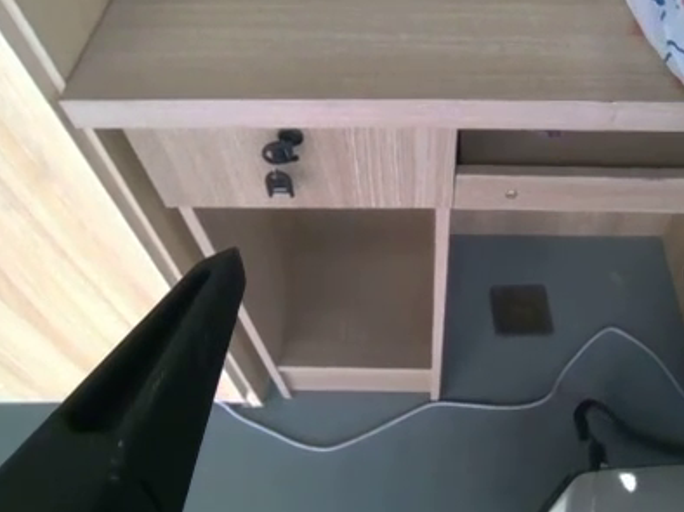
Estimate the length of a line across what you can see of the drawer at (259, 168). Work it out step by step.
Physical size ≈ 28.3 cm
Opposite edges: (146, 168), (453, 168)
Apparent size = 453 - 146 = 307 px
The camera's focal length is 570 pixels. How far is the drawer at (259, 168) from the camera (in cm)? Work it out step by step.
Distance = focal length × physical size / apparent size = 570 × 28.3 / 307 = 52.5 cm
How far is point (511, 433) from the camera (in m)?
1.018
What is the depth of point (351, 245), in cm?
107.9
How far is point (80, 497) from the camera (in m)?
0.072
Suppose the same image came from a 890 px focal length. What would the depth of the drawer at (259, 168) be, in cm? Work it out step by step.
Distance = focal length × physical size / apparent size = 890 × 28.3 / 307 = 82.0 cm
